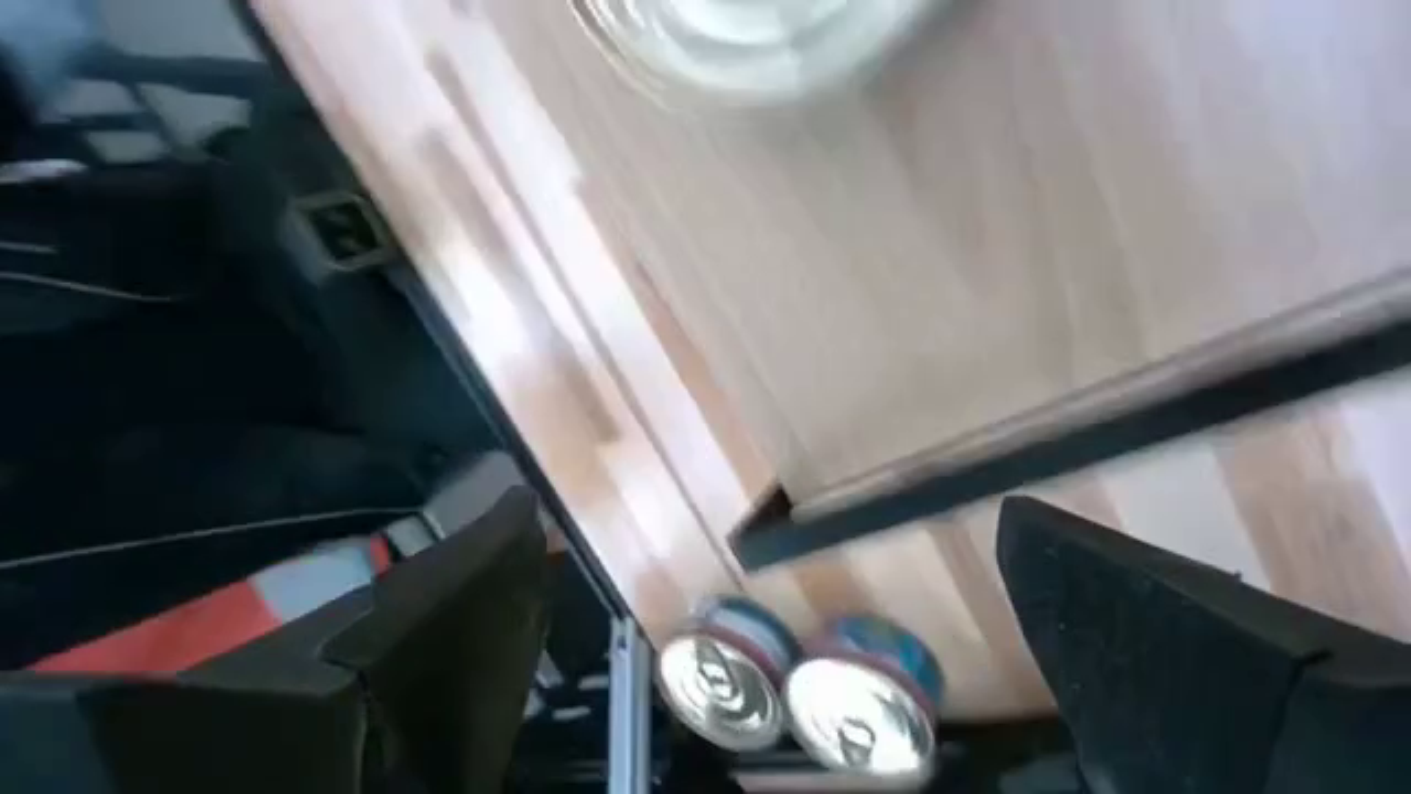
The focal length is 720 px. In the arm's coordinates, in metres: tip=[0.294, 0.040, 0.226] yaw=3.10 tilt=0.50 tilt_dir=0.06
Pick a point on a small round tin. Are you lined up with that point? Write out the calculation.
Small round tin: at (728, 660)
Spot straight below the gripper: (1010, 253)
Gap right in the image: about -0.112 m
Gap up in the image: about -0.241 m
Image right, in the arm's axes = (cos(yaw), sin(yaw)) = (cos(3.10), sin(3.10)) = (-0.999, 0.042)
Image up, in the arm's axes = (-sin(yaw), cos(yaw)) = (-0.042, -0.999)
Move = gap right * image right + gap up * image up = -0.112 * (-0.999, 0.042) + (-0.241) * (-0.042, -0.999) = (0.122, 0.236) m
New position = tip + move = (0.294, 0.040) + (0.122, 0.236) = (0.416, 0.276) m
Distance to move = sqrt(0.122^2 + 0.236^2) = 0.266 m
Lined up (within 0.02 m)? 0.266 >= 0.02, so no
